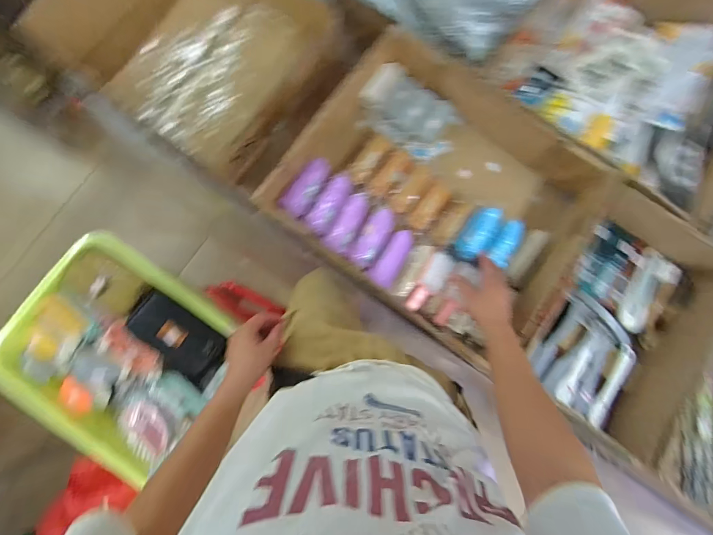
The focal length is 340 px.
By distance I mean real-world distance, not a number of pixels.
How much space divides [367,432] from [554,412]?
0.893 ft

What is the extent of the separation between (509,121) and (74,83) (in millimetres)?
982

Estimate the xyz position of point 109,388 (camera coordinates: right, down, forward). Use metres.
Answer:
(-0.570, 0.279, 0.778)

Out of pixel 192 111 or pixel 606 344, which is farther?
pixel 192 111

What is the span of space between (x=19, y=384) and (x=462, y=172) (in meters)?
1.145

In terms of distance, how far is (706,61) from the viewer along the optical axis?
0.735 meters

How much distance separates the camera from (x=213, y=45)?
835mm

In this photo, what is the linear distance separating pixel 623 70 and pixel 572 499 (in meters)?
0.878

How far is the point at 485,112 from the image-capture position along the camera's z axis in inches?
30.37

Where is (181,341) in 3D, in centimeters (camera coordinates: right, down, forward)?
(-37.4, 15.8, 71.9)

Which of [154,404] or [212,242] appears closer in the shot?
[154,404]

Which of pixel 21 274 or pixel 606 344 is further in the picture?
pixel 21 274

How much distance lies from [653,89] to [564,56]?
0.222 m

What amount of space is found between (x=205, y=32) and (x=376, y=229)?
0.657 meters

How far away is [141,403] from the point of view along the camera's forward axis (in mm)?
761

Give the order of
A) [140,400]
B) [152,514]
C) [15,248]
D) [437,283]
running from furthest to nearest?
[15,248] → [140,400] → [437,283] → [152,514]

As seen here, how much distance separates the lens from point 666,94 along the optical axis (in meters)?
0.766

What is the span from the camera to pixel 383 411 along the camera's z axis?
404 millimetres

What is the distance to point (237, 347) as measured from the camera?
537 mm

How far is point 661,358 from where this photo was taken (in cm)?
70.6

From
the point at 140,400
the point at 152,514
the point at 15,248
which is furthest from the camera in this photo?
the point at 15,248

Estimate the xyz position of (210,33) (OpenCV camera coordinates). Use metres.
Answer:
(-0.361, -0.581, 0.835)

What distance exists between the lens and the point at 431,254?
2.371 feet
